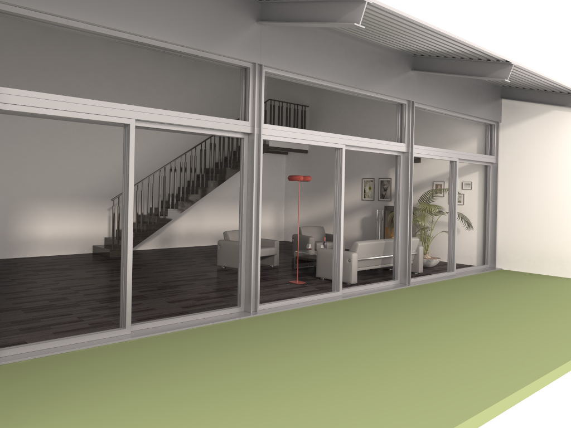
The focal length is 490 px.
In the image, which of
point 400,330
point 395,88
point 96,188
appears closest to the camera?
point 400,330

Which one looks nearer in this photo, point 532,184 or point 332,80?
point 332,80

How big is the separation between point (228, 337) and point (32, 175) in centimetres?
761

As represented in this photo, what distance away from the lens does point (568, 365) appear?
455 cm

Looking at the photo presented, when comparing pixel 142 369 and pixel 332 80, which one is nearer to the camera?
pixel 142 369

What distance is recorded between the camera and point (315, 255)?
994 centimetres

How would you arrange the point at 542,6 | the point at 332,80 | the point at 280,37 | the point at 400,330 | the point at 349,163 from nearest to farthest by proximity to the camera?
the point at 400,330
the point at 280,37
the point at 332,80
the point at 542,6
the point at 349,163

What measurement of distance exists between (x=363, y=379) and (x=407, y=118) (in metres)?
5.21

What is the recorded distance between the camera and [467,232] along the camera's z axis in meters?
10.9

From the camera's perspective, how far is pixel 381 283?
7946 mm

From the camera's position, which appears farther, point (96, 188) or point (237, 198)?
point (237, 198)

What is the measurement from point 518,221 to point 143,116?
318 inches

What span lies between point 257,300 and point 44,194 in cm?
692

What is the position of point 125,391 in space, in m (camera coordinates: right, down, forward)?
(-1.18, 1.46, 3.66)

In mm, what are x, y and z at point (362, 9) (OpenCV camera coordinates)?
(753, -1826, 4856)

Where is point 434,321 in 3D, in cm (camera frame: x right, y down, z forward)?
(177, 151, 588)

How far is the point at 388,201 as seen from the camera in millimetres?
12486

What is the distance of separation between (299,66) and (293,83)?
8.91 metres

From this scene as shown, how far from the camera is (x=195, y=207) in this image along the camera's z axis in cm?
1332

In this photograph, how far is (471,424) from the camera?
11.0 ft

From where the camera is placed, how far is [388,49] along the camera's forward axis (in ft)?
25.5

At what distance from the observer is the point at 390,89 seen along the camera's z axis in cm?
780

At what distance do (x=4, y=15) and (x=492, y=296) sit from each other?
7.11 meters
